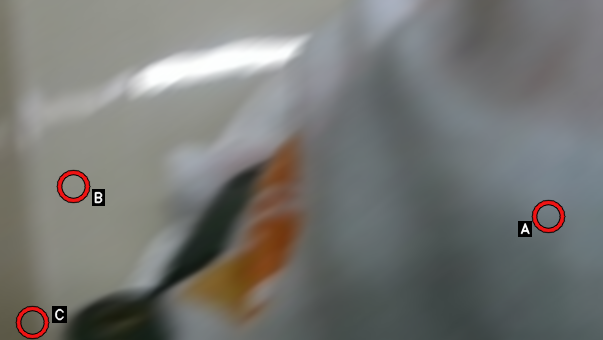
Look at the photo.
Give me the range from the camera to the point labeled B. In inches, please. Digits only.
6
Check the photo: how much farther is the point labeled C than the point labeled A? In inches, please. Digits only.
3
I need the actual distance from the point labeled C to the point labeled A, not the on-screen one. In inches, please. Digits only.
4
